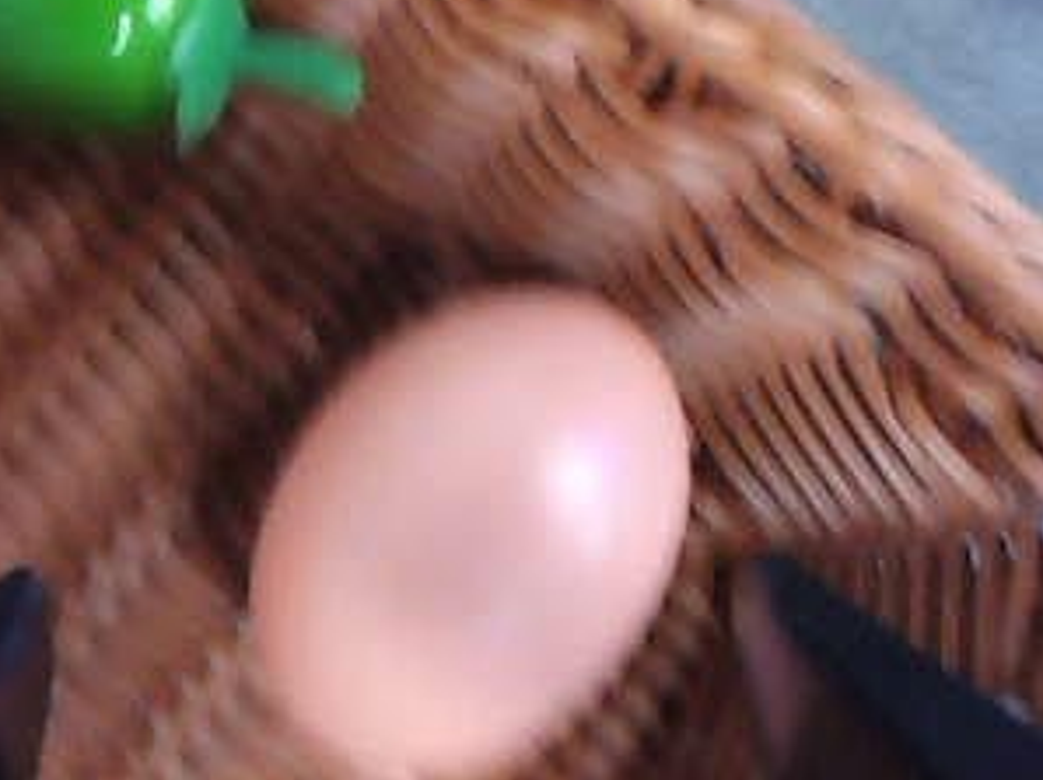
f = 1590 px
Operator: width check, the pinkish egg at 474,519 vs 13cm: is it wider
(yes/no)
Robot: no
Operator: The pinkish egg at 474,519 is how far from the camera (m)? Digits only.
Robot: 0.173
